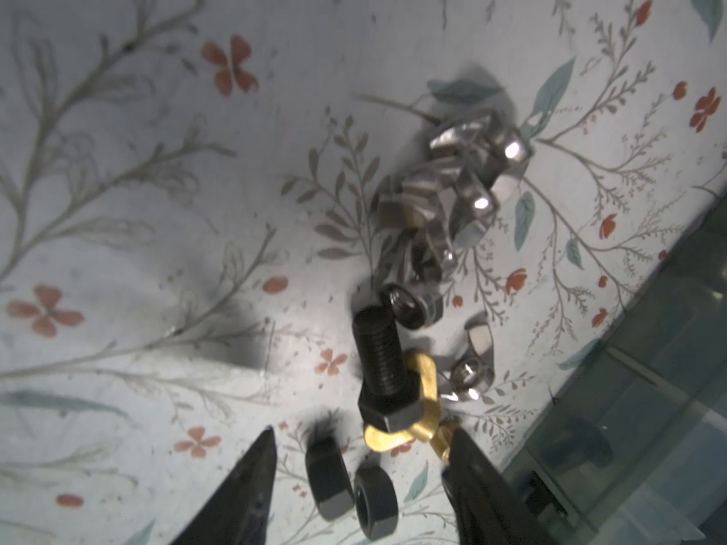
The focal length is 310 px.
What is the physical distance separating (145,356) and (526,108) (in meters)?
0.14

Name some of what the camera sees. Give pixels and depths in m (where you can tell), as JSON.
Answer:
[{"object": "brass wing nut", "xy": [429, 389]}, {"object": "black bolt", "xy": [380, 364], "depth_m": 0.107}]

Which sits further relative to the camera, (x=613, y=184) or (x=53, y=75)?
(x=613, y=184)

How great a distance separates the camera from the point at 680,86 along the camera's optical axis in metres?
0.13

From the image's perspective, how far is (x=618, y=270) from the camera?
0.528 ft

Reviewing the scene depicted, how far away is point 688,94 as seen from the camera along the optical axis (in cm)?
12.9

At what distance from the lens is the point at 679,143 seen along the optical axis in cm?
13.9

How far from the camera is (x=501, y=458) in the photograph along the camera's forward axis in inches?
7.76

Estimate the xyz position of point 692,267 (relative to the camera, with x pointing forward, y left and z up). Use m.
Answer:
(0.162, -0.174, 0.003)

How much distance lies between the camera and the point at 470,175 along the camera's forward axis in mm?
90

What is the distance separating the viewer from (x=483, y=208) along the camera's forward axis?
0.307 feet

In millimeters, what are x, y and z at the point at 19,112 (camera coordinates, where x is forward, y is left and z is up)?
(64, 72, 31)

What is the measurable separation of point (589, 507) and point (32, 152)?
24.9cm

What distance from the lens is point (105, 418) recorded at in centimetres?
9.6

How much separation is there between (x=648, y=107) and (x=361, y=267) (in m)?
0.13

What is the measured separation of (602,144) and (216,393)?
172 millimetres

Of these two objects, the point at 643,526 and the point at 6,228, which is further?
the point at 643,526

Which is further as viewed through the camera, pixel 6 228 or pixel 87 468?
pixel 87 468
